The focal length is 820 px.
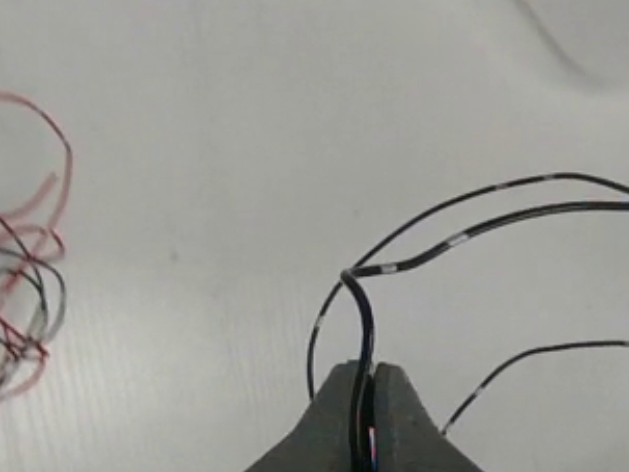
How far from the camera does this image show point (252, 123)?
405mm

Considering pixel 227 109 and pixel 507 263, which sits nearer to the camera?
pixel 227 109

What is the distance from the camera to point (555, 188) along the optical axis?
21.28 inches

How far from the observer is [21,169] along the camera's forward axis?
1.107ft

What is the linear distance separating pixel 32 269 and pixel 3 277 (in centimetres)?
1.2

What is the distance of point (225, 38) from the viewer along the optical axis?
1.318ft

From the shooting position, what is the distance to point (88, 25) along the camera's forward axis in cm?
36.2

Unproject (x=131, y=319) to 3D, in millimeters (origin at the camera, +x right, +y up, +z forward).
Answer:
(-82, -37, 357)

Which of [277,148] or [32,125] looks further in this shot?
[277,148]

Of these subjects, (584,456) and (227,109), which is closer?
(227,109)

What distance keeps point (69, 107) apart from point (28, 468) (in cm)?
15.1

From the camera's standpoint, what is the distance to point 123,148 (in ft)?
1.197

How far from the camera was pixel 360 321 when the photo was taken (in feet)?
1.404

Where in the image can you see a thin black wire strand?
(362, 323)

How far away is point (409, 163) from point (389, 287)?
7.4 centimetres

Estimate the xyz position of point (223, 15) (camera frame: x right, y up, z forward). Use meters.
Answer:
(-0.046, 0.106, 0.402)

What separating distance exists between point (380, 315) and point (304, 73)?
5.27 inches

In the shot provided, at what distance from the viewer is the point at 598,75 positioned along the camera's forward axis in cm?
55.3
